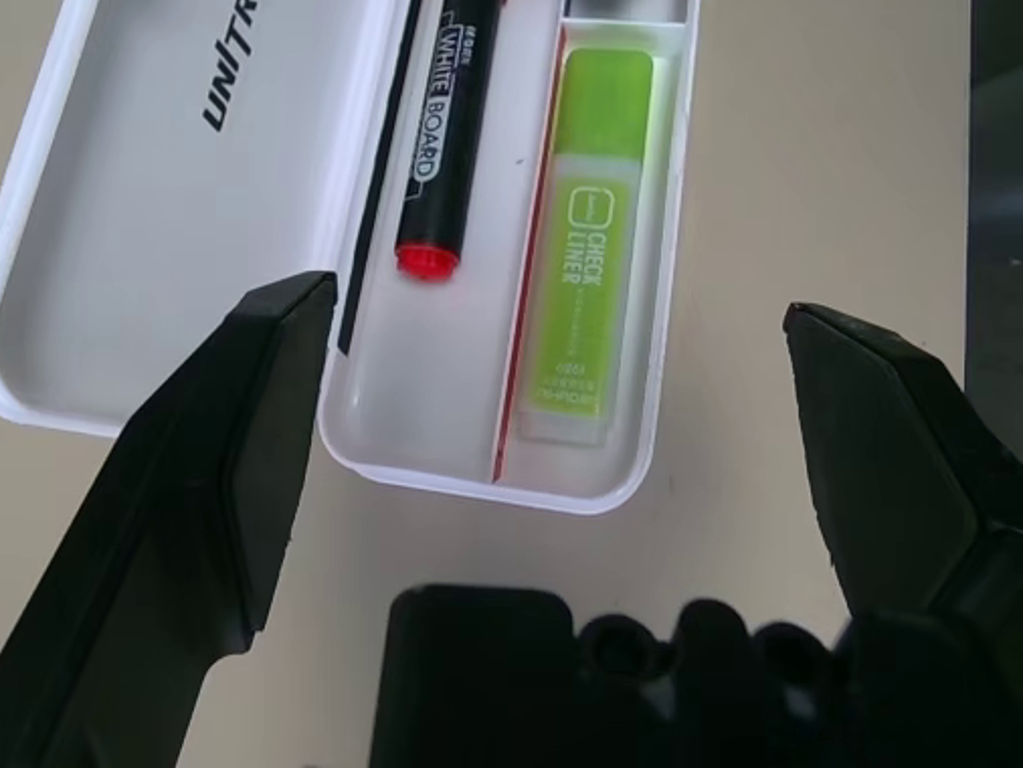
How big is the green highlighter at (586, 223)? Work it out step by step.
Physical span: about 11.3 cm
Edges: (560, 442), (607, 50)
Span in pixels = sqrt((607 - 560)^2 + (442 - 50)^2) = 395 px
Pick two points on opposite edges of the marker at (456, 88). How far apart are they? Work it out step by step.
Physical span: about 1.6 cm
Edges: (428, 83), (484, 93)
Span in pixels = sqrt((484 - 428)^2 + (93 - 83)^2) = 57 px
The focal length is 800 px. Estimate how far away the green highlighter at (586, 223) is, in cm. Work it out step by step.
Depth = focal length * physical span / span in pixels = 800 * 11.3 / 395 = 22.9 cm
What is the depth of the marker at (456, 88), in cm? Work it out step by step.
Depth = focal length * physical span / span in pixels = 800 * 1.6 / 57 = 22.5 cm
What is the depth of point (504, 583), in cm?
20.1
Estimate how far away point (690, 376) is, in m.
0.209
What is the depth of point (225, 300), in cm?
19.3
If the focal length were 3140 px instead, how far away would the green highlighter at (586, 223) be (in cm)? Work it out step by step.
Depth = focal length * physical span / span in pixels = 3140 * 11.3 / 395 = 89.8 cm
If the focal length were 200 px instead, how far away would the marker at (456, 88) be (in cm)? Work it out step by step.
Depth = focal length * physical span / span in pixels = 200 * 1.6 / 57 = 5.6 cm
